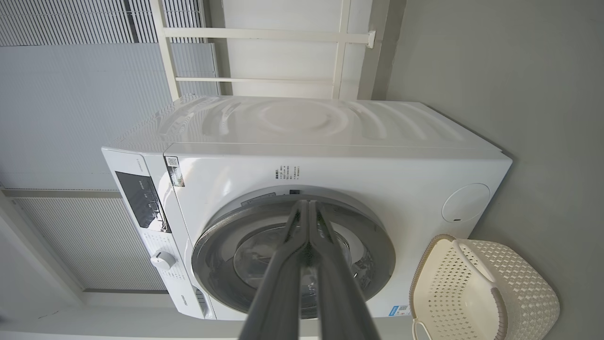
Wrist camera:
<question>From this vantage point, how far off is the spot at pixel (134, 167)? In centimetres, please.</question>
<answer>Somewhere near 40.4 cm.</answer>
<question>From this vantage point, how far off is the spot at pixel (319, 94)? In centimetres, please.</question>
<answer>Somewhere near 112.0 cm.</answer>
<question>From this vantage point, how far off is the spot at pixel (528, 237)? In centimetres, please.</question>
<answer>Somewhere near 40.3 cm.</answer>
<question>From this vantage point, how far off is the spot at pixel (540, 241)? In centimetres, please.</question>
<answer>Somewhere near 38.0 cm.</answer>
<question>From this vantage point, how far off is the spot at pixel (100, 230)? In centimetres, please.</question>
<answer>Somewhere near 147.0 cm.</answer>
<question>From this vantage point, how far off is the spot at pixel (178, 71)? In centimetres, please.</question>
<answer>Somewhere near 105.4 cm.</answer>
